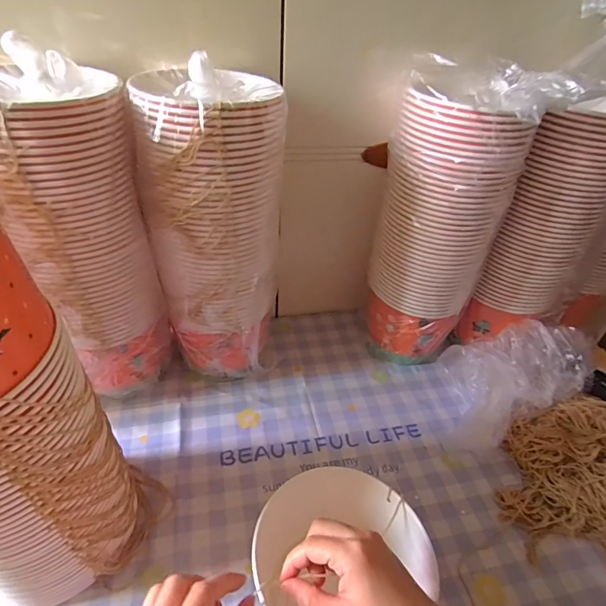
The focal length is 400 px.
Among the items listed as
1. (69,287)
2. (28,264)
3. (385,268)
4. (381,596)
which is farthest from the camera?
(385,268)

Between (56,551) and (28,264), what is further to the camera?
(28,264)

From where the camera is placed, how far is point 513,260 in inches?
24.04

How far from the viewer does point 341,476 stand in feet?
1.35

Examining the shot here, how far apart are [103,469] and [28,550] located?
8.1 centimetres

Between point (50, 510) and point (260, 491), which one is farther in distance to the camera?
point (260, 491)

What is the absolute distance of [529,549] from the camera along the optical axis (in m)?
0.50

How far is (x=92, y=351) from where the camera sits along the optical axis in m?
0.53

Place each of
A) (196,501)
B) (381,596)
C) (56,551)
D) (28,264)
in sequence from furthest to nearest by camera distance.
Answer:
1. (196,501)
2. (28,264)
3. (56,551)
4. (381,596)

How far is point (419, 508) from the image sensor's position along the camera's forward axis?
0.53m

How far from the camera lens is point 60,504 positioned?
1.132ft

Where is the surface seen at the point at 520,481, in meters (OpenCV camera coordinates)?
(0.315, 0.259, 0.577)

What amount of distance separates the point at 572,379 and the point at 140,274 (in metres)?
0.65

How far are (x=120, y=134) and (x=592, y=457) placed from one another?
2.353 feet

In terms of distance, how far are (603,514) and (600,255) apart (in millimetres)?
380

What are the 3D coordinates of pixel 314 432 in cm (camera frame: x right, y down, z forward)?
(1.7, 19.8, 60.7)

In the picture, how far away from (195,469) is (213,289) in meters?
0.25

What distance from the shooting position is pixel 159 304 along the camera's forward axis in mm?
557

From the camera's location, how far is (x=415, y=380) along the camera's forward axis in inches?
27.72

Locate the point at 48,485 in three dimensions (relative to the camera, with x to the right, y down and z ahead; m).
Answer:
(-0.208, 0.149, 0.325)

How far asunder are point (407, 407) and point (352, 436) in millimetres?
114

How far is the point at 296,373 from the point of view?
0.69 metres

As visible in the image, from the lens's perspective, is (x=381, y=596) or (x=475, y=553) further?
(x=475, y=553)
